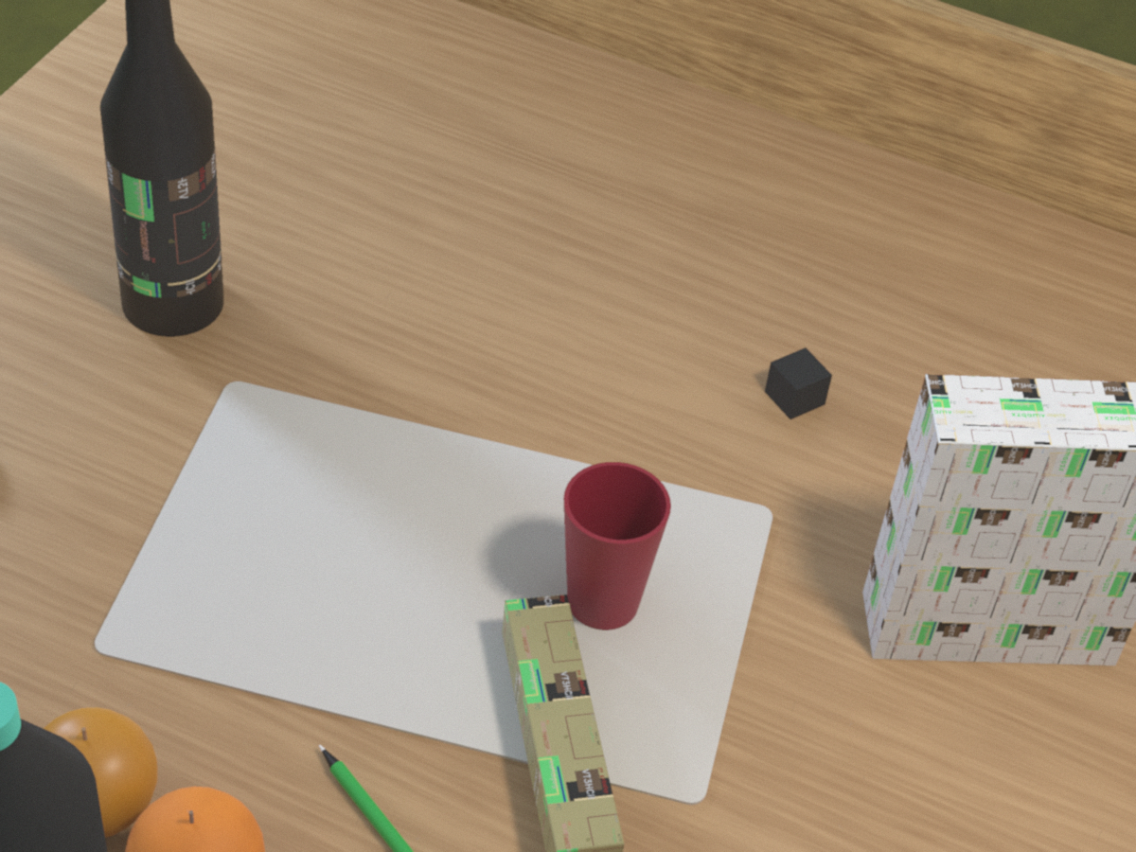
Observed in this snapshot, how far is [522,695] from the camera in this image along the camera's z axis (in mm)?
1311

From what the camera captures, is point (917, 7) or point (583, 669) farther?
point (917, 7)

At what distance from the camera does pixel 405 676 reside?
1349mm

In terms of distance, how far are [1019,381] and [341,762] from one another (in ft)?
1.566

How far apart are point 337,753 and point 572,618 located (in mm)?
172

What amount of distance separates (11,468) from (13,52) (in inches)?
63.55

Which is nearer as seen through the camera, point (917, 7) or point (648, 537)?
point (648, 537)

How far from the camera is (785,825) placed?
4.256 feet

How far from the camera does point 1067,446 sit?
4.068 feet

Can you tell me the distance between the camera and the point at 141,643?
1.351 m

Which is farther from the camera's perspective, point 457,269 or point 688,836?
point 457,269

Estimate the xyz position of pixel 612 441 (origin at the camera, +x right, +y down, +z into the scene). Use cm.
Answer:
(3.2, 1.1, 150.7)

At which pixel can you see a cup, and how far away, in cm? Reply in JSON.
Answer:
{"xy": [608, 563], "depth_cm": 132.4}

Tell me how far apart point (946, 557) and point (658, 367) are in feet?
1.070

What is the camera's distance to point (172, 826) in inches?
46.48

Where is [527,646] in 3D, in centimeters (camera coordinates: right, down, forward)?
(-2.6, 14.0, 132.8)

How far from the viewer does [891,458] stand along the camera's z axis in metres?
1.516

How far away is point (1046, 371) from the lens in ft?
5.218
